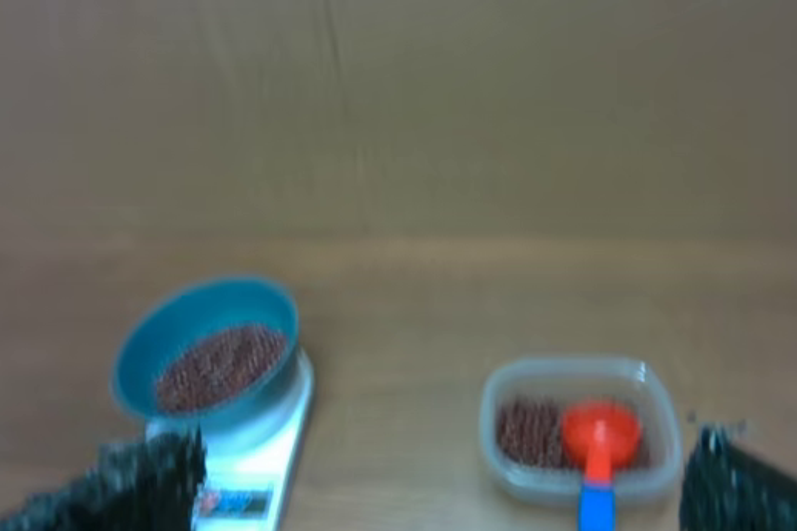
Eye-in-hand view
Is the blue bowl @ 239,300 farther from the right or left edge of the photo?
right
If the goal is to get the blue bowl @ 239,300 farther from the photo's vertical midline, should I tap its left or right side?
right
